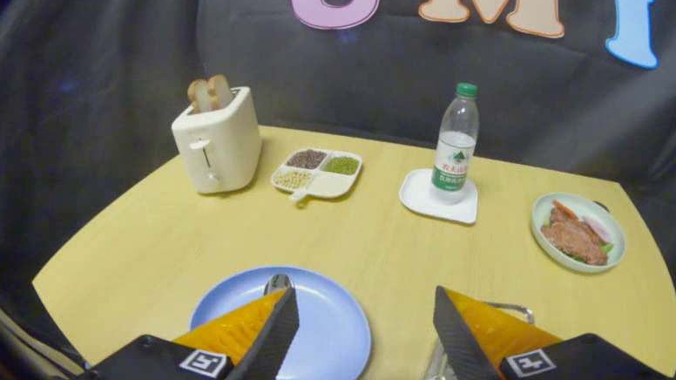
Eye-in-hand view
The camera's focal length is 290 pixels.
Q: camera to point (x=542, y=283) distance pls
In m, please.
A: 0.301
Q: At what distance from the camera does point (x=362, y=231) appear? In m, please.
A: 0.430
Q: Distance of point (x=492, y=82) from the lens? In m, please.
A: 0.524
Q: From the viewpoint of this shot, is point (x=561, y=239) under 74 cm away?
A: Yes.
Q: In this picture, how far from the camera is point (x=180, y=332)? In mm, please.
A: 288
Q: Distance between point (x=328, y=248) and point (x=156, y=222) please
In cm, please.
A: 34.7
